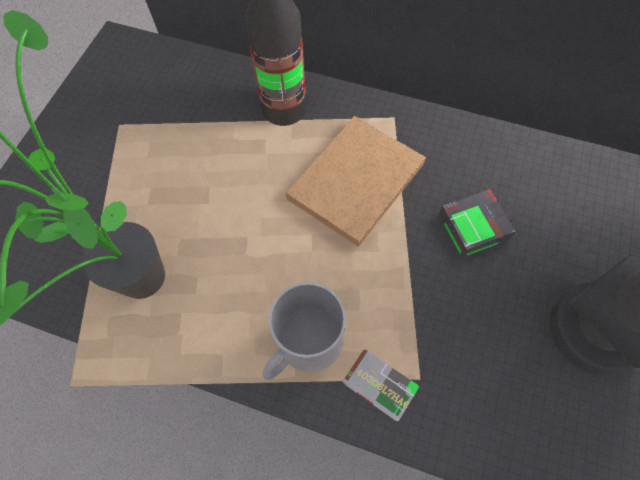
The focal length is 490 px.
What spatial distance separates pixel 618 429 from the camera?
61.9 cm

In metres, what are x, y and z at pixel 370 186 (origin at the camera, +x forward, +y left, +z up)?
(0.748, -0.077, 0.081)

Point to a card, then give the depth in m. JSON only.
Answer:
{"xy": [380, 385], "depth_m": 0.645}

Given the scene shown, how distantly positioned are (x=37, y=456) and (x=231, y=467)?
18.89 inches

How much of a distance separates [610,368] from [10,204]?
889 mm

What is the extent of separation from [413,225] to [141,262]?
38.9cm

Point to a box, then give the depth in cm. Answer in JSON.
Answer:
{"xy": [355, 180], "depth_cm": 75.3}

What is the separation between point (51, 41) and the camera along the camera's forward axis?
178.7 centimetres

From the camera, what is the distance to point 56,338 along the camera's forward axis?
1331mm

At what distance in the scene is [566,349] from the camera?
0.639 meters

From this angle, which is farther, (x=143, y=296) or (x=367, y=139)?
(x=367, y=139)

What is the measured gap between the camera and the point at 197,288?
2.320 ft

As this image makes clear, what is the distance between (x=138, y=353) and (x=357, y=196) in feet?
1.249

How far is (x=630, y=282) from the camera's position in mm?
525

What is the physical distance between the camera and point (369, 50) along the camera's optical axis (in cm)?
96.0

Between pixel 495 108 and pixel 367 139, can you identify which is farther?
pixel 495 108

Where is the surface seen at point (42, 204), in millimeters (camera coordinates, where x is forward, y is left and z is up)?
(771, 434, 56)

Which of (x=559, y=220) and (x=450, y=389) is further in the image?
(x=559, y=220)

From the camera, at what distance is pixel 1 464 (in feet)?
3.949
